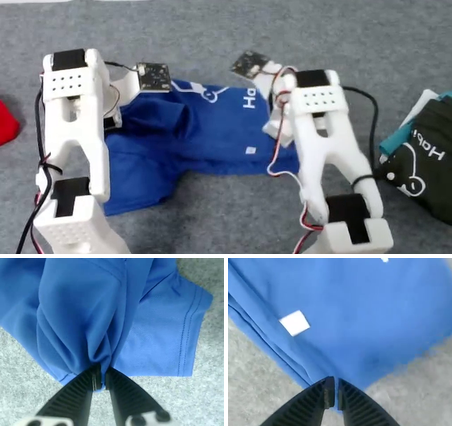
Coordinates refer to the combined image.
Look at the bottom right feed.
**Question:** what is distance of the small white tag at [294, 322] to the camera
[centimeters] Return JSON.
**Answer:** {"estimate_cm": 16.5}

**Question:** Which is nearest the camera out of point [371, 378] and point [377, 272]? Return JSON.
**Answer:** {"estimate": "point [377, 272]"}

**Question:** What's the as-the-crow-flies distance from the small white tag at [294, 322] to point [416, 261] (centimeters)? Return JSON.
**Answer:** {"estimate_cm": 10.7}

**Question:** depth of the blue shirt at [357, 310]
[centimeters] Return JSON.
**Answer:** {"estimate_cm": 16.4}

